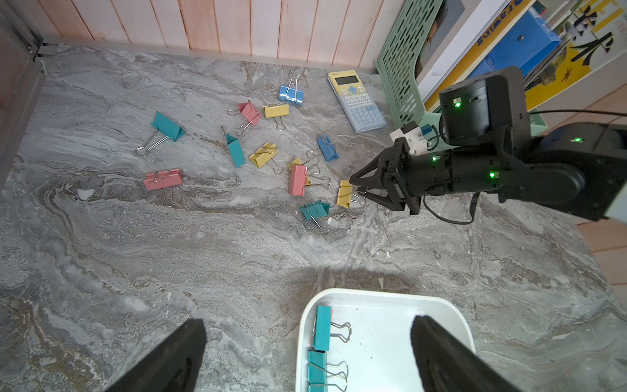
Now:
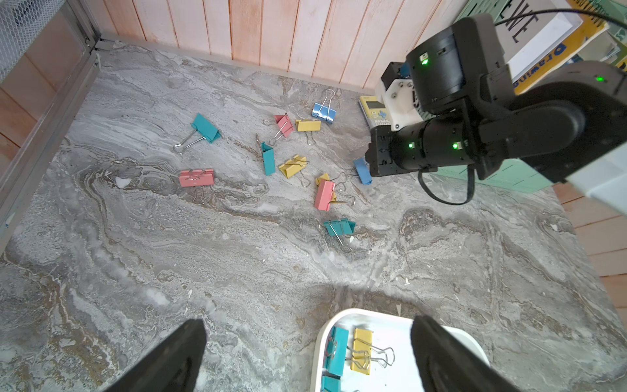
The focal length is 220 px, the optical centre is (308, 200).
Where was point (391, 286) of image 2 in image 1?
[372, 261]
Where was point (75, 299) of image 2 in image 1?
[50, 317]
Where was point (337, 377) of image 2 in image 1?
[322, 351]
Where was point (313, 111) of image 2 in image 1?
[280, 94]
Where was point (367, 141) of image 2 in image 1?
[339, 119]
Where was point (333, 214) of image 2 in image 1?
[310, 198]
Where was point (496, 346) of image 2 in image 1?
[478, 304]
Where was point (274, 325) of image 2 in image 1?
[258, 315]
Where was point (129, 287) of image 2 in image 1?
[105, 298]
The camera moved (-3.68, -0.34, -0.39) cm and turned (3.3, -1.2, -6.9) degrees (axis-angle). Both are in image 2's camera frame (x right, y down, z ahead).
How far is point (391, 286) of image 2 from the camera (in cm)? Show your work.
Match in image 1: (372, 261)
Lens distortion: small
With the camera's turn undone = (372, 261) rotated by (-3.3, 1.2, 6.9) degrees = (370, 283)
Shift in x = 370 - 391 = -21 px
Pixels from centre = 370 - 308 = 62 px
Depth = (focal length * move right - pixels from centre * move ahead) / shift = (220 * (-3.68) - 62 * (-0.39)) / (-21) = (-809.6 - (-24.18)) / (-21) = -785.42 / (-21) = 37.4 cm
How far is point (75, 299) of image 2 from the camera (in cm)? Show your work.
Match in image 1: (50, 317)
Lens distortion: small, but non-square pixels can throw off triangulation
Depth by eye ~ 27.5 cm
